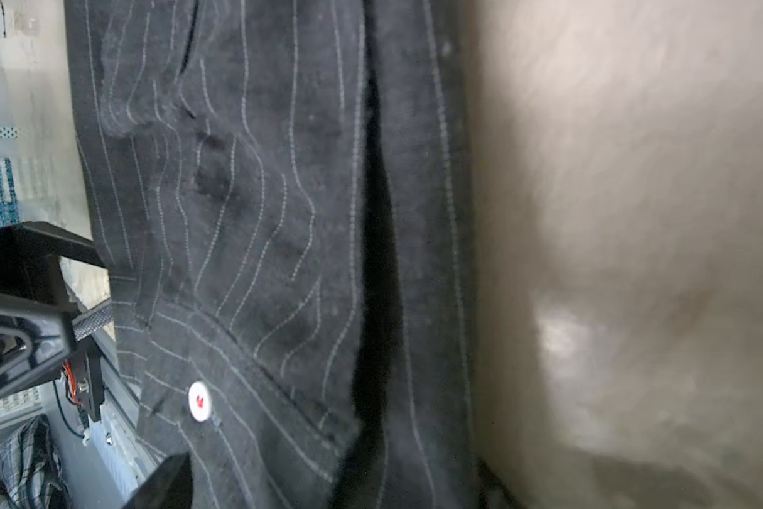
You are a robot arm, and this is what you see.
(1) Would translating the white button located at x=198, y=394 in the image's +x direction increase its horizontal distance from the gripper?
Solution: no
(2) Along the image's horizontal axis, which side of the fabric located at x=269, y=117 do the jaws fall on?
Solution: right
(3) Is the gripper's fingertip position short of the white button located at x=198, y=394 after moving 0.02 meters forward?
Solution: yes
(4) Going by the picture alone, is the white button located at x=198, y=394 up or down from the fabric located at x=269, y=117? One word.
Solution: down
